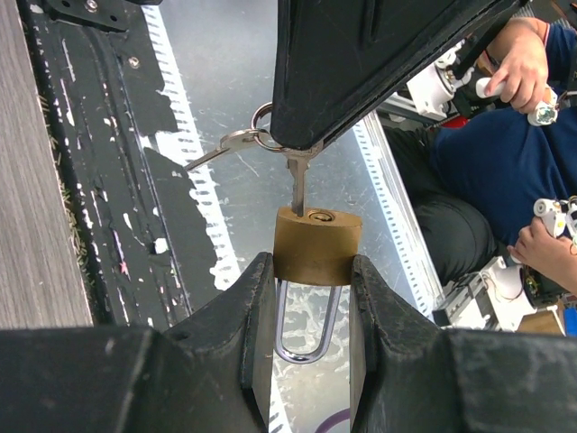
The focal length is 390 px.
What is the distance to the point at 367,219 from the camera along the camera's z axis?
0.595 metres

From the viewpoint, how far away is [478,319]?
2.497 ft

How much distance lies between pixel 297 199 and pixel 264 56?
0.467 m

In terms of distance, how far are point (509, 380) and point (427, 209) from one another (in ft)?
2.660

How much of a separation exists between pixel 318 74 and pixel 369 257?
0.481 meters

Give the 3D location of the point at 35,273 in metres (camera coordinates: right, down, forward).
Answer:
(-0.165, 0.038, 0.264)

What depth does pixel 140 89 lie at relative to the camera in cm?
37.4

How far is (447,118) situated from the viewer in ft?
3.192

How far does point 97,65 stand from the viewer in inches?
13.80

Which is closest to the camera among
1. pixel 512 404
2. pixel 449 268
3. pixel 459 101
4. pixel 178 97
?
pixel 512 404

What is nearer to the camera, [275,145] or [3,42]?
[275,145]

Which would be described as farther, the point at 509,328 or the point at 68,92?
the point at 509,328

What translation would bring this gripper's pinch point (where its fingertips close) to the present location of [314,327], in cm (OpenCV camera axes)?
(2.2, 10.4, 28.0)

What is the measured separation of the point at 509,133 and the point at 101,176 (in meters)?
0.861

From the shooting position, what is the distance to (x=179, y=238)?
0.347 metres

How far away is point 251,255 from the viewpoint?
401 millimetres

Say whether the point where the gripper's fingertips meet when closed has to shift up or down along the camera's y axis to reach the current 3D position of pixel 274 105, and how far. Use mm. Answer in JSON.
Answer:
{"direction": "up", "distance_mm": 50}

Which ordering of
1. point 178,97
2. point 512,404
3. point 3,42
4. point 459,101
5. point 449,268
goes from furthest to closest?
point 459,101, point 449,268, point 178,97, point 3,42, point 512,404

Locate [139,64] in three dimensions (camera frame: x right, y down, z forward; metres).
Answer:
(-0.142, -0.146, 0.383)

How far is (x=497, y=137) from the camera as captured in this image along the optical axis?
874 mm

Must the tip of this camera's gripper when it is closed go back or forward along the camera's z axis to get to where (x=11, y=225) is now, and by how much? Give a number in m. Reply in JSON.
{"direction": "forward", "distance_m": 0.115}

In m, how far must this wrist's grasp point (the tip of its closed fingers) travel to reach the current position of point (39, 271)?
0.208

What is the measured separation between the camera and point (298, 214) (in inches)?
5.28

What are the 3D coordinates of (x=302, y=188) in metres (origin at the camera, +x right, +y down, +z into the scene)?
(0.005, -0.009, 0.128)

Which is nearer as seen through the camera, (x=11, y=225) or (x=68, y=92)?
(x=11, y=225)

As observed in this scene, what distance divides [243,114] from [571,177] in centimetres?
74.2
